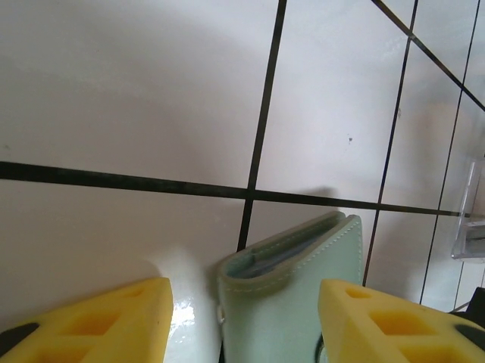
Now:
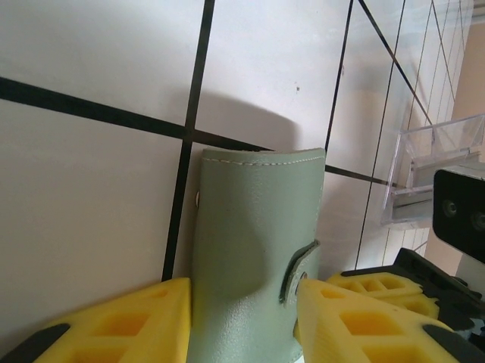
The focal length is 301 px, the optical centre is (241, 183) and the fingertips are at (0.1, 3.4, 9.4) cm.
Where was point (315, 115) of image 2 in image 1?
[369, 160]
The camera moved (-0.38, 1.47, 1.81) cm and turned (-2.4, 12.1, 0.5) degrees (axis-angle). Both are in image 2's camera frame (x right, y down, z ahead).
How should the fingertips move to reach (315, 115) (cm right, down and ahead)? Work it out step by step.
Match in image 1: (369, 160)
Lens distortion: small
With the camera's turn undone = (369, 160) rotated by (2.4, -12.1, -0.5) degrees = (299, 148)
Parallax in y = 148 - 115 = 33 px
Pixels from centre = 148 - 183 = -35 px
Depth = (focal length * move down - pixels from centre * move ahead) / parallax = (301 * 1.47 - (-35) * 1.81) / 33 = (442.47 - (-63.35)) / 33 = 505.82 / 33 = 15.3 cm
Right of the camera = (x - centre x) * depth / focal length = (315 - 241) * 15.3 / 301 = 3.8 cm
Down from the camera = (y - centre y) * depth / focal length = (115 - 183) * 15.3 / 301 = -3.5 cm
Offset = (right, down, depth) - fingertips = (3.8, -3.5, 15.3) - (0.1, 3.4, 9.4) = (3.7, -6.9, 5.9) cm
Would the fingertips close on that exact spot? no
